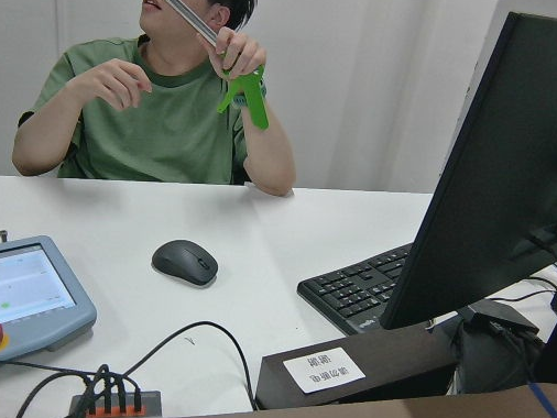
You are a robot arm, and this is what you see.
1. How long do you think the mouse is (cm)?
approx. 9.8 cm
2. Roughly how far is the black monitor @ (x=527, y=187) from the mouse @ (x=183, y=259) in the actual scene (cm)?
approx. 48.2 cm
